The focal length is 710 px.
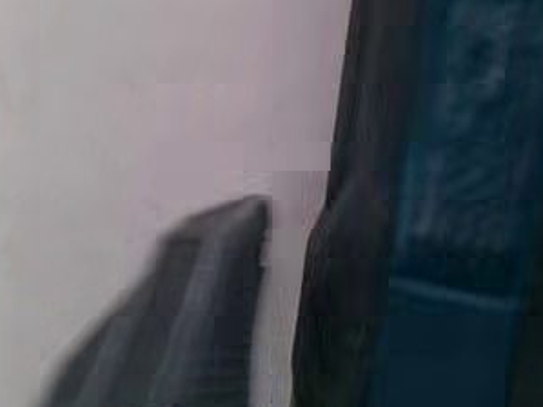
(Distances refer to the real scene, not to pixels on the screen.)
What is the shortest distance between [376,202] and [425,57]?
0.016 meters

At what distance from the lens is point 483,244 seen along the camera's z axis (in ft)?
0.234

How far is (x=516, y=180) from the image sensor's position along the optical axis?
69mm

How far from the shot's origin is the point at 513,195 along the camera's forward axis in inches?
2.74

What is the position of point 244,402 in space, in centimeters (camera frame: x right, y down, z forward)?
(-0.3, 2.3, 8.5)

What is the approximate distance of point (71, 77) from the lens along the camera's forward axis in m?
0.110

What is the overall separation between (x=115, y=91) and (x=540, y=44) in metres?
0.066

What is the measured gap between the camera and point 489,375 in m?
0.076

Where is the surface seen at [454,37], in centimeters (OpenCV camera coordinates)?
(1.8, -1.6, 6.7)

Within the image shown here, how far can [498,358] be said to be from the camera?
75mm

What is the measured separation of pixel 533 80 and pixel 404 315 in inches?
1.12

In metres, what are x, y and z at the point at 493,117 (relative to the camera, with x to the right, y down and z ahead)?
(0.022, -0.008, 0.067)

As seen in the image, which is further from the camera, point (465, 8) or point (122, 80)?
point (122, 80)

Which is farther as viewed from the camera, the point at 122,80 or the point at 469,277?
the point at 122,80

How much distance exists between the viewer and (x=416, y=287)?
7.5 cm

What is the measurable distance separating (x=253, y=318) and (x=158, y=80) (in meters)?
0.039

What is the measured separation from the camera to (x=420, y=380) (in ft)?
0.256

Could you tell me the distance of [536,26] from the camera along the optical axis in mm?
64

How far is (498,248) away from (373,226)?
14 millimetres
